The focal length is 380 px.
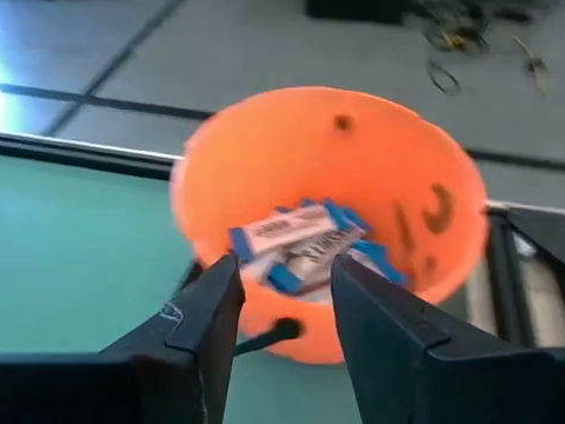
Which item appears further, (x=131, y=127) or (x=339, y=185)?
(x=131, y=127)

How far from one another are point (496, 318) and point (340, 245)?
135mm

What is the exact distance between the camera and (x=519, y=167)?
65.42 inches

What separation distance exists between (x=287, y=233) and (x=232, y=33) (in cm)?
234.2

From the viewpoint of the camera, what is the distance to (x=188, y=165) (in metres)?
0.227

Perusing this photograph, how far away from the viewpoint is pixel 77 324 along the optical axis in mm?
326

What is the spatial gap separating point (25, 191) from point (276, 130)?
305 mm

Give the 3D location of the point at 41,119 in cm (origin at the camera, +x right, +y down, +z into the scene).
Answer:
(-120.5, -46.3, 182.8)

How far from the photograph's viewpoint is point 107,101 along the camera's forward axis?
192.2 cm

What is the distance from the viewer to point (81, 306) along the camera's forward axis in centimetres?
33.6

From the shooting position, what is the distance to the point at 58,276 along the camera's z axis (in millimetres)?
352

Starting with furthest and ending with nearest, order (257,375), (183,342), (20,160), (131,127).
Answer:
(131,127)
(20,160)
(257,375)
(183,342)

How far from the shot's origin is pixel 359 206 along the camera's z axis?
1.130ft

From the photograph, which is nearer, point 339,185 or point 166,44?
point 339,185

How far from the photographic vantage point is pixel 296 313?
0.650ft

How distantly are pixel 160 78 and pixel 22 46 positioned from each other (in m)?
1.033

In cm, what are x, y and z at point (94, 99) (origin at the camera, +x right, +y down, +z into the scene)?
(-98.1, -58.7, 193.0)

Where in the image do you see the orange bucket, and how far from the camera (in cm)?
(281, 147), 29.7 cm
